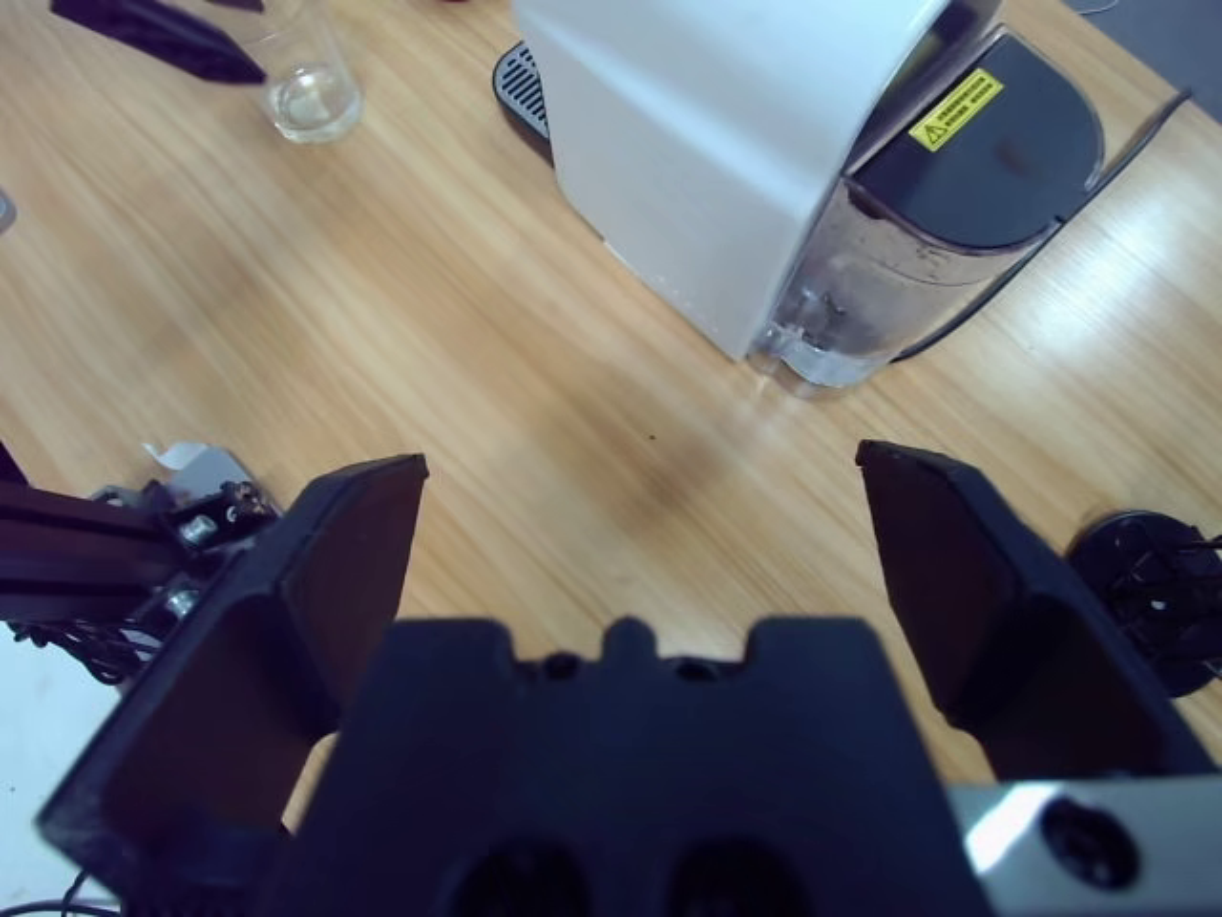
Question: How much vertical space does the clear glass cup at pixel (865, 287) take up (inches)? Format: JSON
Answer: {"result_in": 6.4}

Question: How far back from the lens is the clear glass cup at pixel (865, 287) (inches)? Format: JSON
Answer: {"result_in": 9.6}

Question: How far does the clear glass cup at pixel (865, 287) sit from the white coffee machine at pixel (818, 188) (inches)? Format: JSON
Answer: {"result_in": 2.0}

